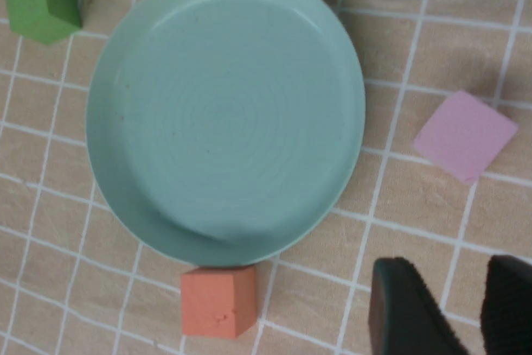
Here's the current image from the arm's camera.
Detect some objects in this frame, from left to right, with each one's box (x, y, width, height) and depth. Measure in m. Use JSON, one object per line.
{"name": "orange block", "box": [181, 265, 76, 74], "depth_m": 0.279}
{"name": "pink block", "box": [413, 91, 105, 94], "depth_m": 0.237}

